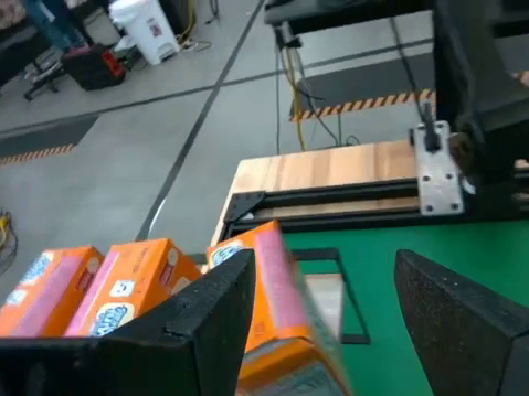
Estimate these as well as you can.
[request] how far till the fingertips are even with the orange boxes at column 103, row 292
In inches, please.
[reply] Approx. 2.6 inches
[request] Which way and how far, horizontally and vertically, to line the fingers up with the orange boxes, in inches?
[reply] Left 4.4 inches, down 2.2 inches
